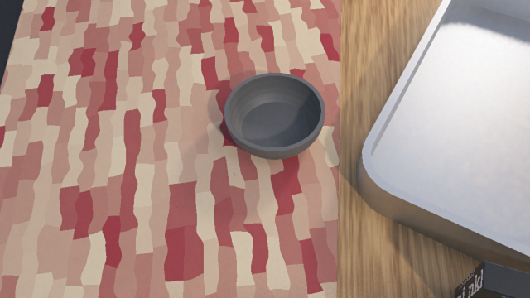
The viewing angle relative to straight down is 35 degrees.
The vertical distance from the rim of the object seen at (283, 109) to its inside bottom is 2.3 cm.
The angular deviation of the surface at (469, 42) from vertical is 90 degrees.
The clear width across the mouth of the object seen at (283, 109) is 7.3 cm.
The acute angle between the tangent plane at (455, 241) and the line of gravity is 0 degrees.
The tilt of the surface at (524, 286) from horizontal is 0 degrees.
